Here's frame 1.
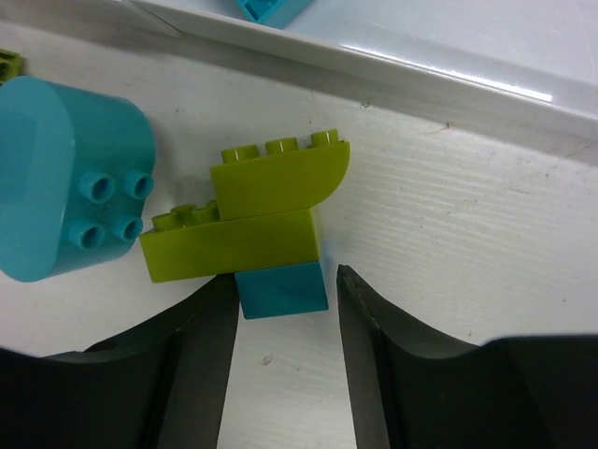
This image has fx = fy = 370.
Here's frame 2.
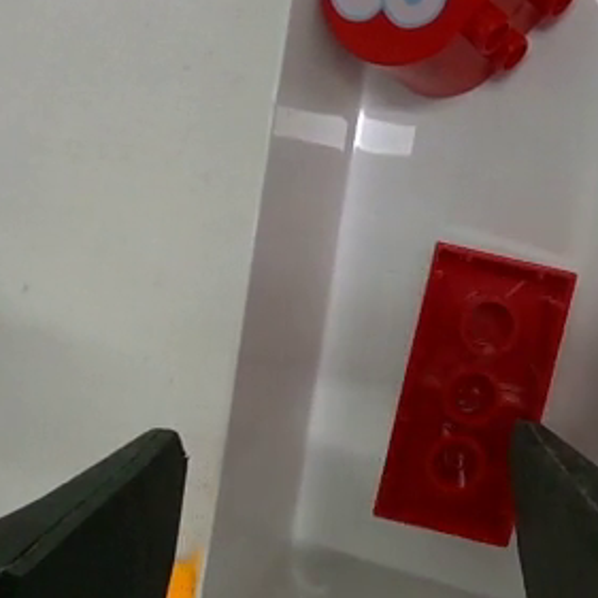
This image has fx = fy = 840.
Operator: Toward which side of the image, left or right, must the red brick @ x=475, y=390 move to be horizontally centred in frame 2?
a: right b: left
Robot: b
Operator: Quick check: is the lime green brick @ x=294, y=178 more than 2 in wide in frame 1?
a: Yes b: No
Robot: b
